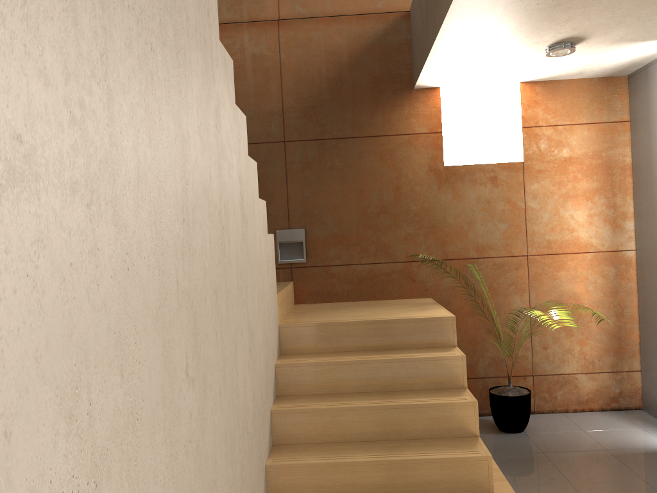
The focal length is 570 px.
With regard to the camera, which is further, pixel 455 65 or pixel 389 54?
pixel 389 54

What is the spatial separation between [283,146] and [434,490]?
2.71 metres

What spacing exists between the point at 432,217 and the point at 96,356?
360cm

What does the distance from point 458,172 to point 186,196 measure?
10.2 ft

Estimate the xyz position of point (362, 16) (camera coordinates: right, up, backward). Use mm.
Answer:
(257, 1754, -4340)

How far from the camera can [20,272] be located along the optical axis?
76cm

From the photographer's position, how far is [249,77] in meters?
4.38

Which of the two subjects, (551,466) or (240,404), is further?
(551,466)

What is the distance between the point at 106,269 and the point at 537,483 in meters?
2.95

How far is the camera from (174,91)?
1.52 metres

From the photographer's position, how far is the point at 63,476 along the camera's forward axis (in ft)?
2.78

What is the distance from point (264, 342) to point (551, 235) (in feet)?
8.45

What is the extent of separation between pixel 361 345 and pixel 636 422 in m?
2.20

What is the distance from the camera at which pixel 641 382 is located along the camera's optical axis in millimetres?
4311

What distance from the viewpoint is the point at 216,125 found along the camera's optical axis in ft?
6.57

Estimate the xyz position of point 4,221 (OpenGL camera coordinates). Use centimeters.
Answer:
(-42, 3, -73)

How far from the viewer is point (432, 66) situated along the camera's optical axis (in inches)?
149

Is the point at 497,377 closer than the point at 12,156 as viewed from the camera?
No

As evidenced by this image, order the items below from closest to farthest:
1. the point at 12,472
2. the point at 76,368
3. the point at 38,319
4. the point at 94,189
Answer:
1. the point at 12,472
2. the point at 38,319
3. the point at 76,368
4. the point at 94,189

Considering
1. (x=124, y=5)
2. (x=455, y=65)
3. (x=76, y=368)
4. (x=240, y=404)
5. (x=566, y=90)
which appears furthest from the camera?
(x=566, y=90)

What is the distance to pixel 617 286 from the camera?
14.1 feet

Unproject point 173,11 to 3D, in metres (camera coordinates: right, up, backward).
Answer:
(-0.42, 0.64, -1.55)

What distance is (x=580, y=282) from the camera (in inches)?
170
